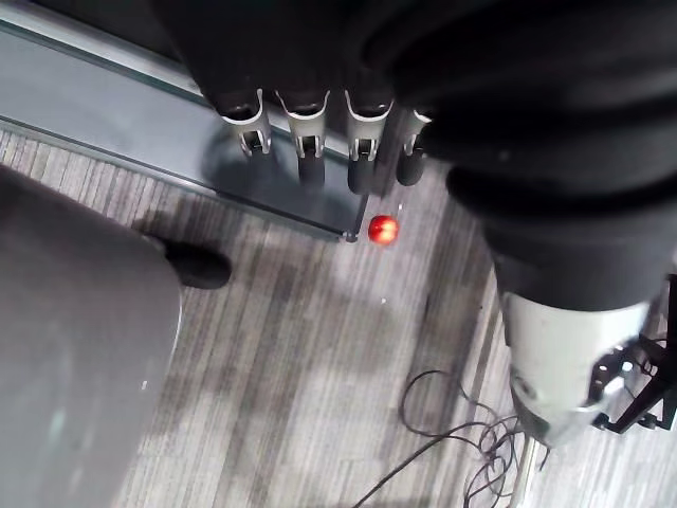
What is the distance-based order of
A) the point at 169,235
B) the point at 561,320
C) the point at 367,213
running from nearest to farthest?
the point at 561,320 → the point at 169,235 → the point at 367,213

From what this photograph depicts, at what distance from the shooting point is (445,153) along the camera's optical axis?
7.1 cm

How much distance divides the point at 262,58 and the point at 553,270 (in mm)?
89

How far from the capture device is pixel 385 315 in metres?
0.707

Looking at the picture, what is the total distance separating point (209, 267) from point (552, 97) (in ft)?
1.858

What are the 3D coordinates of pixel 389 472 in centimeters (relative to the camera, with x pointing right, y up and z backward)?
(9.6, -48.4, -74.2)

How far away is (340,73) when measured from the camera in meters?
0.080

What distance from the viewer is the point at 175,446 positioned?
22.71 inches

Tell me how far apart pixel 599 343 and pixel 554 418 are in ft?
0.299

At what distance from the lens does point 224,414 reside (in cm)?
60.4

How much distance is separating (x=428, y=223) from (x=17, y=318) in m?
0.688

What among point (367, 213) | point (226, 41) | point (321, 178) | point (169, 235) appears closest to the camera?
point (226, 41)

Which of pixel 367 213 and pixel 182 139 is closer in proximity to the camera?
pixel 182 139

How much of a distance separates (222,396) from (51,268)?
1.710ft

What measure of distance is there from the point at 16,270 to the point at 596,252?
20.7 centimetres

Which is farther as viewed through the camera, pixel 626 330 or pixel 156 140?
pixel 156 140

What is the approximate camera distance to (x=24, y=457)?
0.133 m

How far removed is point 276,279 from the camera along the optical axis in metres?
0.619

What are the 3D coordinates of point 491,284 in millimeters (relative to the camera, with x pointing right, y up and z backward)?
(359, -53, -806)

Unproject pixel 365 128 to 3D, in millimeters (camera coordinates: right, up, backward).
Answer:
(7, 54, -129)

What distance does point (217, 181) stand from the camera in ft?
1.436

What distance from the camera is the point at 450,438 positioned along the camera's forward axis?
2.609 feet

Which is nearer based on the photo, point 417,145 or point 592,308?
point 592,308
